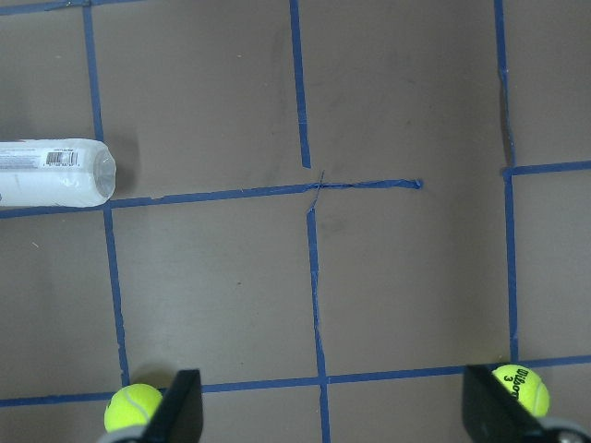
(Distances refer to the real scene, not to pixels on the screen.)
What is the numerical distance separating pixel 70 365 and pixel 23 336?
0.07 metres

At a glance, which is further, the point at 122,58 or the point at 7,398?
the point at 7,398

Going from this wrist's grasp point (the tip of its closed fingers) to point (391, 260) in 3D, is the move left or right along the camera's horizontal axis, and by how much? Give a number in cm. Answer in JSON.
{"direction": "right", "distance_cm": 10.2}

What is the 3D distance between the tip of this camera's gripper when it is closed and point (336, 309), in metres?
0.36

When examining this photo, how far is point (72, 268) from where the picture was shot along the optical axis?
52.0cm

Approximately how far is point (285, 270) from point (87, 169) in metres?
0.24

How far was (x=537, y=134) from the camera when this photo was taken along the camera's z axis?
0.50 metres

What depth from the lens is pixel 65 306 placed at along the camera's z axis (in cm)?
52.4

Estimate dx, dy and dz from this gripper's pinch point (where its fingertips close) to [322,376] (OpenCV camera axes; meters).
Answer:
(0.020, 0.130, 0.367)

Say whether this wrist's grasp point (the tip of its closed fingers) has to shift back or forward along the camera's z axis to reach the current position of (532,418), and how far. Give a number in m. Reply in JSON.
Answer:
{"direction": "back", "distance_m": 0.049}

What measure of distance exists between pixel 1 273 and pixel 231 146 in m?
0.32

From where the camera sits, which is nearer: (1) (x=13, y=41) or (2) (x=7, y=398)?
(1) (x=13, y=41)

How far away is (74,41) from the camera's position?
0.50 meters

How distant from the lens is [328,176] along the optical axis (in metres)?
0.51

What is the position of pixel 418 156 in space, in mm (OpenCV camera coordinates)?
(144, -79, 506)

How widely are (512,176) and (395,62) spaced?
193mm

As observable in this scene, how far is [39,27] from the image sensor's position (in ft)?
1.64

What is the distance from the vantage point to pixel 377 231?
1.682 ft

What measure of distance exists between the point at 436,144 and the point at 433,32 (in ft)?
0.42

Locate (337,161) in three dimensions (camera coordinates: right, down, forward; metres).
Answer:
(0.049, -0.073, 0.507)

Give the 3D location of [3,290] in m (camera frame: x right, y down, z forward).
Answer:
(-0.359, 0.082, 0.523)

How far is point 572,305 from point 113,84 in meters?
0.61

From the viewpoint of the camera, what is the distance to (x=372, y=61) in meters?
0.50

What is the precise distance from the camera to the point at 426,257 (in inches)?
20.27
